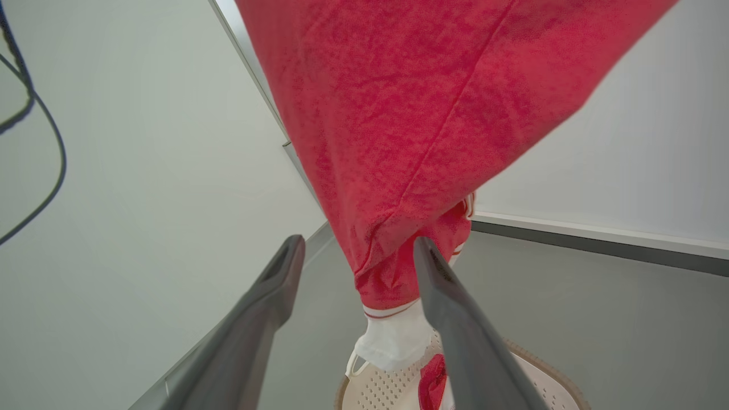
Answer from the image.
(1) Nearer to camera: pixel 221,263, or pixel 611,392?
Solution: Pixel 611,392.
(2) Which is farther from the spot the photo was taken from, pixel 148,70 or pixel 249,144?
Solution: Pixel 249,144.
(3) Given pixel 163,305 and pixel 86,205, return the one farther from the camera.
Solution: Pixel 163,305.
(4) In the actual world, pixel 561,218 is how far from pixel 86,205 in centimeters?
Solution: 100.7 cm.
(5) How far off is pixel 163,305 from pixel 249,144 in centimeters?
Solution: 45.7 cm.
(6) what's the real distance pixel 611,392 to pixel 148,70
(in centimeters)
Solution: 104.4 cm.
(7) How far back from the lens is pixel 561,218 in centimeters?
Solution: 59.3 cm.
